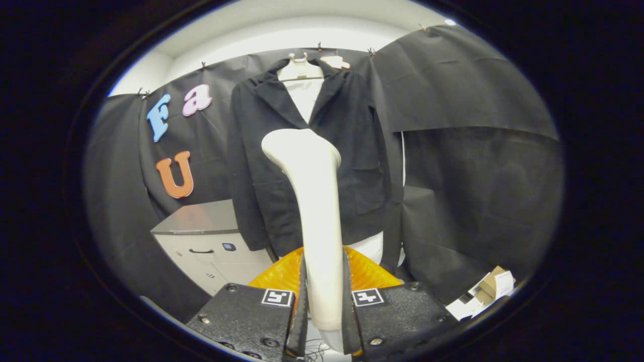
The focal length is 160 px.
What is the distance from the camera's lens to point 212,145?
27.12 inches

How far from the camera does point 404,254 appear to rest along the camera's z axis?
1.02 meters

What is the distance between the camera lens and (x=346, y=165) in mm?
415

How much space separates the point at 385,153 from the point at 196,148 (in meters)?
0.92

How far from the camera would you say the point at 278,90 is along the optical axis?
34.9 centimetres

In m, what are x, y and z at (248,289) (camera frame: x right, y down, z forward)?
(-0.042, 0.067, 0.061)

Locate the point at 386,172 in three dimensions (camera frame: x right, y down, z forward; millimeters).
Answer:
(181, -38, 470)

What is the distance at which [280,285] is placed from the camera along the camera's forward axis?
7.8 cm

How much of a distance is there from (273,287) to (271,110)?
41.2 cm

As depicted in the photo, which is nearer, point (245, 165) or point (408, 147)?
point (245, 165)

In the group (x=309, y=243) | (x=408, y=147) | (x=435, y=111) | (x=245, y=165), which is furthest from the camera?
(x=408, y=147)

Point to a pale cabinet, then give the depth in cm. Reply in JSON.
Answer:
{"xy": [209, 246], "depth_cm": 38.1}

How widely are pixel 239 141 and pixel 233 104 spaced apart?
13.5cm

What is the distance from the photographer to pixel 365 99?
0.42 meters

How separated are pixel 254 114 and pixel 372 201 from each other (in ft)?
1.37

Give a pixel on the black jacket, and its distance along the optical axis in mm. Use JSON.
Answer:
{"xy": [266, 166], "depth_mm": 371}

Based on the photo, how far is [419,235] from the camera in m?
0.90

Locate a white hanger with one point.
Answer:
(300, 70)

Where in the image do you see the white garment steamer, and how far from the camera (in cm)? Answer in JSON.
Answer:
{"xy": [314, 200], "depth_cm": 13.1}

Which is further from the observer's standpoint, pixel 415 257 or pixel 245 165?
pixel 415 257

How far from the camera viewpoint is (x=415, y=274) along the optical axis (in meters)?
0.89
